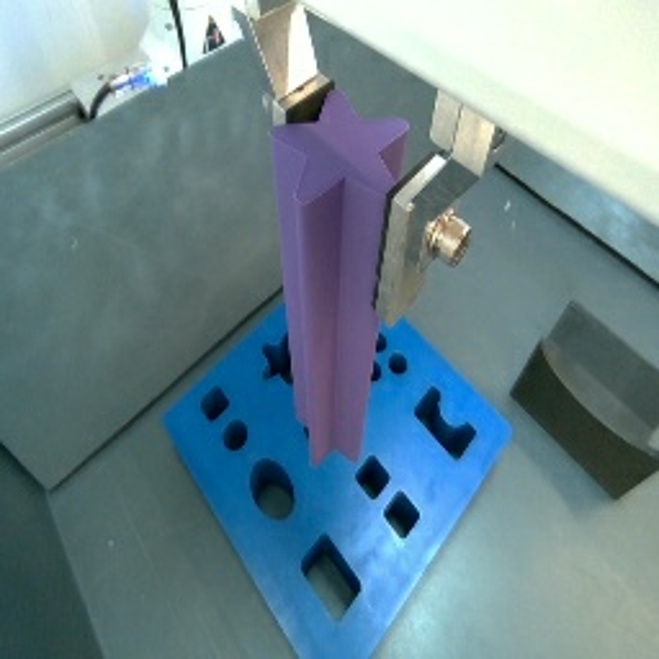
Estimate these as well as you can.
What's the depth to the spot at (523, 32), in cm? 6.8 cm
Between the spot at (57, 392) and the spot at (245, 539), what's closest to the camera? The spot at (245, 539)
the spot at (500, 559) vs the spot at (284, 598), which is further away The spot at (500, 559)
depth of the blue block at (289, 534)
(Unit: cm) 32.3 cm
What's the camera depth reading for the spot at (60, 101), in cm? 73.2 cm
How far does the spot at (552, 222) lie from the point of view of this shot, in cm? 55.2 cm
